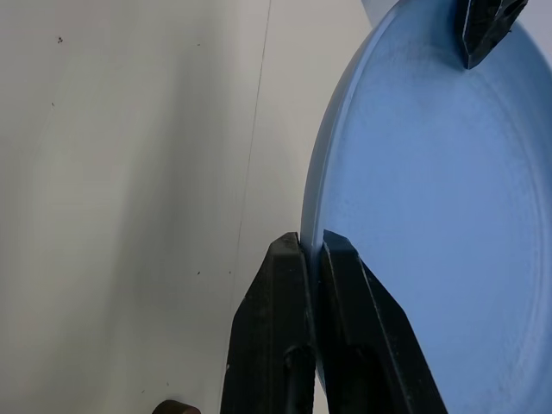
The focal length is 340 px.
Camera-wise, point (x=323, y=262) or point (x=175, y=33), which is closer? -> Point (x=323, y=262).
point (x=199, y=128) vs point (x=96, y=47), which is further away -> Point (x=199, y=128).
Please tell me the depth of point (x=137, y=167) as seen from the camera. Round it. -> 20 centimetres.
